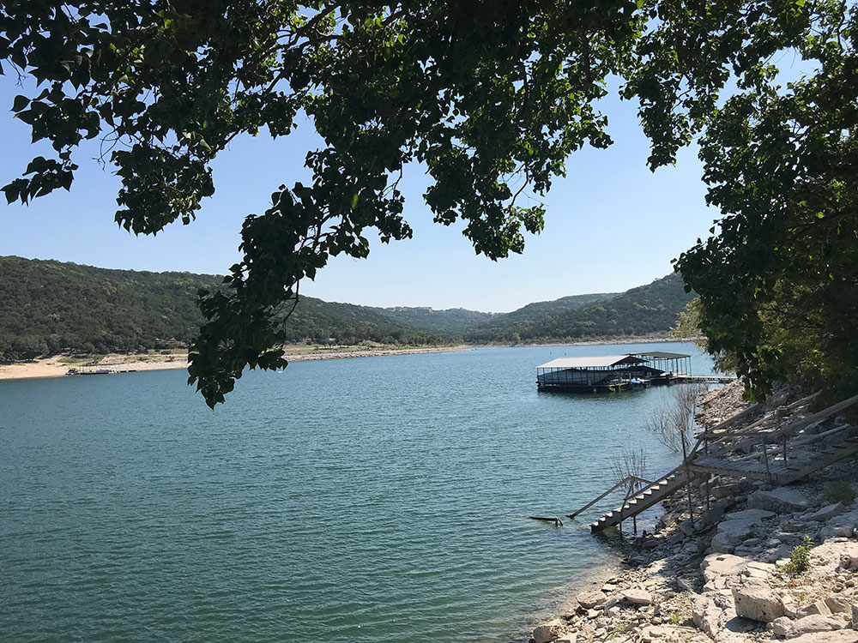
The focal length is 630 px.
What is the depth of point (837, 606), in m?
8.781
